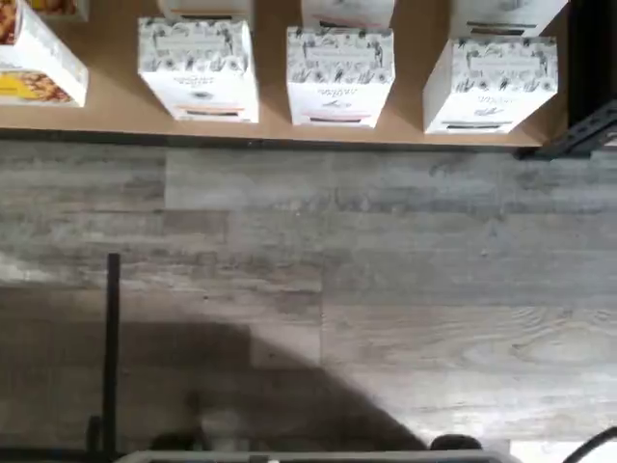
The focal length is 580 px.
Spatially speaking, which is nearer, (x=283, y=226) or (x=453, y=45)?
(x=453, y=45)

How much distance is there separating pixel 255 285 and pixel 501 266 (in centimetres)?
37.6

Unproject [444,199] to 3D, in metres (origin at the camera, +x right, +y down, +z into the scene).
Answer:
(0.198, -0.066, 0.900)

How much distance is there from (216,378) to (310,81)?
0.464 meters

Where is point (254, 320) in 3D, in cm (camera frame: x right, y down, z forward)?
(-9.5, 11.9, 88.0)

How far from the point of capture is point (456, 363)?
87.4cm

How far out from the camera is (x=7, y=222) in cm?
89.5

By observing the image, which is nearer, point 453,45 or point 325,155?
point 453,45

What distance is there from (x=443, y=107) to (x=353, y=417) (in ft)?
1.519

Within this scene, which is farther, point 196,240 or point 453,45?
point 196,240

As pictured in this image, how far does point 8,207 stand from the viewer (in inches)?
35.33

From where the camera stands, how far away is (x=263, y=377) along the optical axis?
87.2 centimetres

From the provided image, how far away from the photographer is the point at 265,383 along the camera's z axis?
871 mm

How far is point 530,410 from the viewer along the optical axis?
34.27 inches

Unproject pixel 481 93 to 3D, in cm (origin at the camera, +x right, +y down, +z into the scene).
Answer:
(18.5, -16.8, 65.8)

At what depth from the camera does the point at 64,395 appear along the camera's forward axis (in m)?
0.872

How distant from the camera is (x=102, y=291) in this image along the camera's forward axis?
34.86 inches

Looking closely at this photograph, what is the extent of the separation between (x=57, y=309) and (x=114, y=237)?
5.33 inches

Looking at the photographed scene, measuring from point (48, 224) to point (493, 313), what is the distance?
0.691m

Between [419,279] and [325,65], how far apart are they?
1.227ft

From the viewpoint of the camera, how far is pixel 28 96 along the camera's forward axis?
2.629 feet
